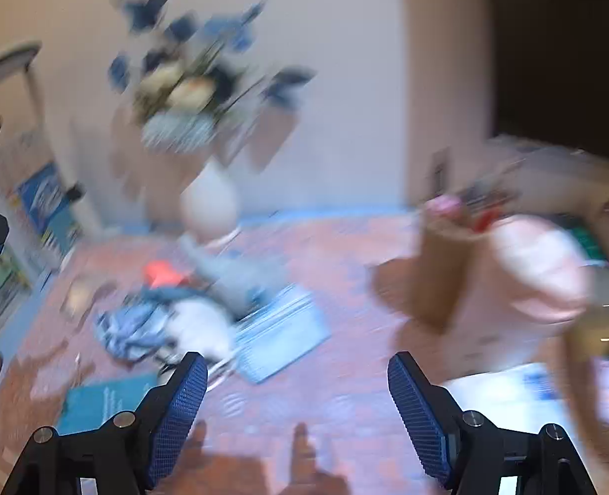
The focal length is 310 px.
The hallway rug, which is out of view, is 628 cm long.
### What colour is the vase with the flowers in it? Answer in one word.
White

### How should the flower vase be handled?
Grip it gently around its body and keep it upright so that it doesn't tip over.

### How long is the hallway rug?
The hallway rug is 628 cm long.

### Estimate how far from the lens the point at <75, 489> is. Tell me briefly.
Approximately 4.1 cm.

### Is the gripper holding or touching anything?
No, the gripper is open with nothing between its fingers.

